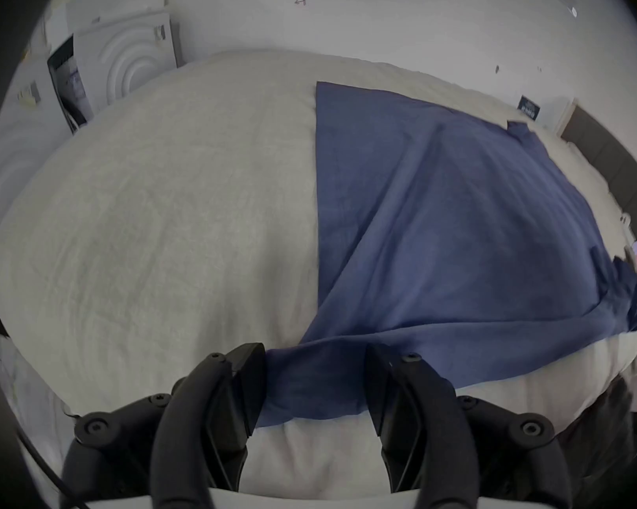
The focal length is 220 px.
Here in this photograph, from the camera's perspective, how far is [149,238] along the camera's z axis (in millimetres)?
142

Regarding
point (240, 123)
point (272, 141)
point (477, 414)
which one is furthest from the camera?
point (240, 123)

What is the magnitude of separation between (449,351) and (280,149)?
0.751ft

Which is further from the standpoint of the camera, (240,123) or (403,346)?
(240,123)

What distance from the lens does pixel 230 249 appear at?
142mm

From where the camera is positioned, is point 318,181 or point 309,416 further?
point 318,181

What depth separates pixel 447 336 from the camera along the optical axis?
13.6 cm

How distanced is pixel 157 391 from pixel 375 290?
15.4 cm

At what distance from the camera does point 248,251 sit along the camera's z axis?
14.2cm

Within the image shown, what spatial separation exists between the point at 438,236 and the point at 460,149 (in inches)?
6.65

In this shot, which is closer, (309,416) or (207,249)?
(309,416)

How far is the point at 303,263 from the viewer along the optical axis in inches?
5.58

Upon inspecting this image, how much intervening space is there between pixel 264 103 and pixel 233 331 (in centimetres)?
30.3

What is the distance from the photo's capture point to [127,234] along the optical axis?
0.141m

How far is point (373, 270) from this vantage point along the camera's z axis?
14.4cm

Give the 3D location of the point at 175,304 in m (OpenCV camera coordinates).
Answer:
(-0.090, 0.032, 0.120)

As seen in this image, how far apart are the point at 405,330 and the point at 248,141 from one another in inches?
8.99

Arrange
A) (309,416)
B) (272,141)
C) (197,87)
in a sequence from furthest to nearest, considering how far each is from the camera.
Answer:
(197,87), (272,141), (309,416)

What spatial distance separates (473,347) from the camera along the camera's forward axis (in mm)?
134

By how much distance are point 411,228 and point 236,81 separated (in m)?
0.441

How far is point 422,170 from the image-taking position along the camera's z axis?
0.217m

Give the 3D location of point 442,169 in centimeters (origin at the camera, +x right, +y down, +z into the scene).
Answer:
(15.3, -10.4, 23.4)

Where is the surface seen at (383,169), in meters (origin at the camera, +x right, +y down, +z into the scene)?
(0.061, -0.081, 0.196)
